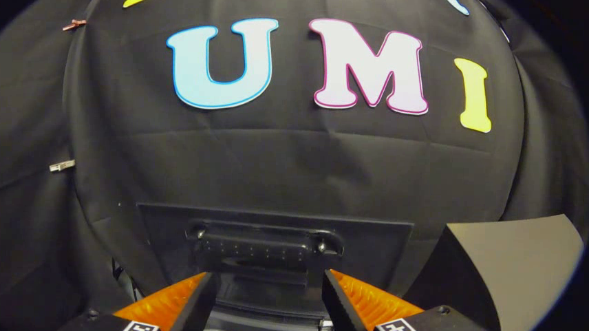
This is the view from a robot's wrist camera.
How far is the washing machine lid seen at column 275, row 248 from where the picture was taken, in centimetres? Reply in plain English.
The depth of the washing machine lid seen at column 275, row 248 is 25.0 cm.
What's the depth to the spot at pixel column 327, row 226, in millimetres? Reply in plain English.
Relative to the camera, the spot at pixel column 327, row 226 sits at a depth of 250 mm.
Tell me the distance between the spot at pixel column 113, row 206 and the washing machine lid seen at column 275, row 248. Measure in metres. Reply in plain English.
Straight-line distance, the spot at pixel column 113, row 206 to the washing machine lid seen at column 275, row 248: 0.778 m.
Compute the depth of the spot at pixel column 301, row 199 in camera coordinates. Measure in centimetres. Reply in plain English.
The spot at pixel column 301, row 199 lies at roughly 65.0 cm from the camera.
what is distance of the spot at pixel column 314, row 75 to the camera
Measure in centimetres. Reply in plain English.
From where the picture was taken, the spot at pixel column 314, row 75 is about 58.5 cm away.
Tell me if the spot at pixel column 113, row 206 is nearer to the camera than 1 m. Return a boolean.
true
